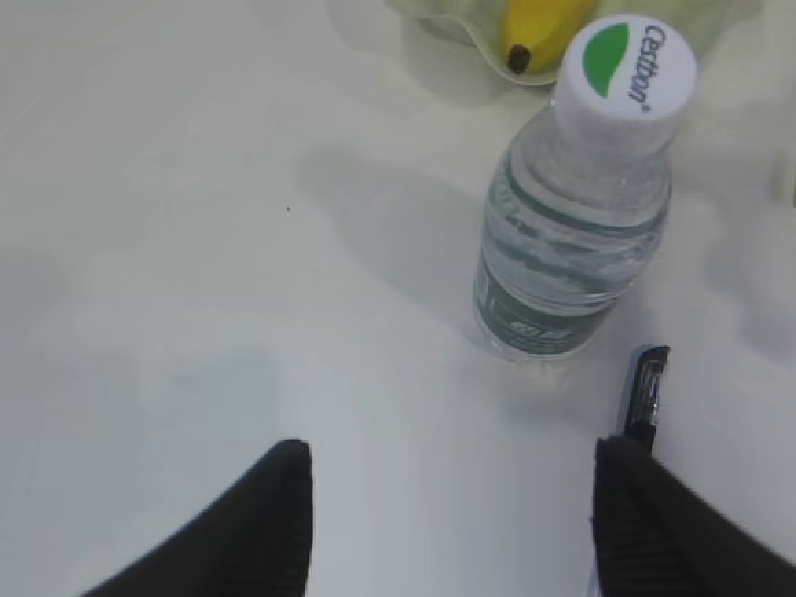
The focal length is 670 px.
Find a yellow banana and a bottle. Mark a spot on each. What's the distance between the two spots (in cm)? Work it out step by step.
Yellow banana: pixel (539, 28), depth ≈ 31.0 cm
Bottle: pixel (582, 186), depth ≈ 18.4 cm
Difference across the image ≈ 9.5 cm
Depth difference = 31.0 - 18.4 = 12.6 cm
Total distance = √(difference across the image² + depth difference²) = √(9.5² + 12.6²) = 15.8 cm
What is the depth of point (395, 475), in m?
0.300
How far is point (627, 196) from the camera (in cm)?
18.8
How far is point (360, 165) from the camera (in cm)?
35.1
